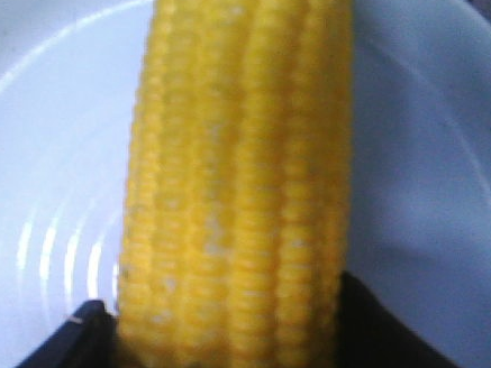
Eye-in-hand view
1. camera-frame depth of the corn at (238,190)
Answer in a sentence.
It's roughly 98 mm from the lens.
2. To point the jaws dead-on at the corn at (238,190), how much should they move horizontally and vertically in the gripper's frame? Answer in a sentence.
That's 1 mm right and 36 mm up.
